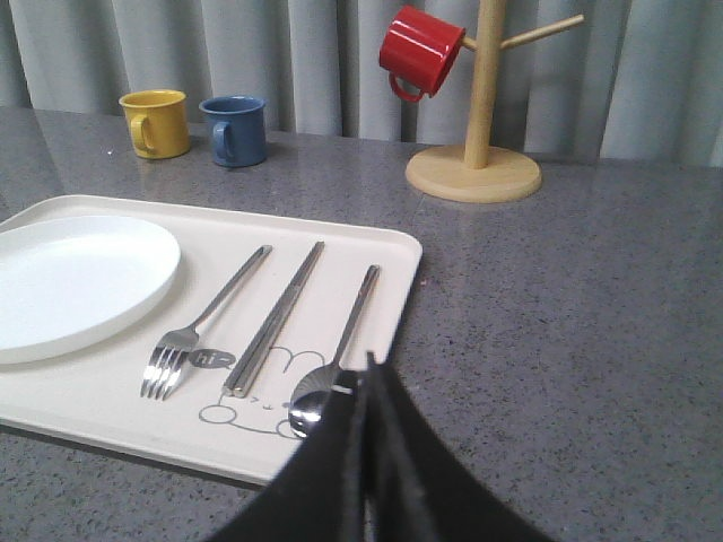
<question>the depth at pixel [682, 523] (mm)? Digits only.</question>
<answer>261</answer>
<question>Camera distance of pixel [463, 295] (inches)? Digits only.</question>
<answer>16.7</answer>
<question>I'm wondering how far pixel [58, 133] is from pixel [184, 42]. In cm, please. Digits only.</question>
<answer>21.1</answer>
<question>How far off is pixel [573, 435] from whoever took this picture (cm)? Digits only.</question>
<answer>30.7</answer>
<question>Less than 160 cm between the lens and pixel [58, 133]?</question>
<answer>Yep</answer>
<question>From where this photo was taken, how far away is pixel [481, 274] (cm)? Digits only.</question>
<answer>44.6</answer>
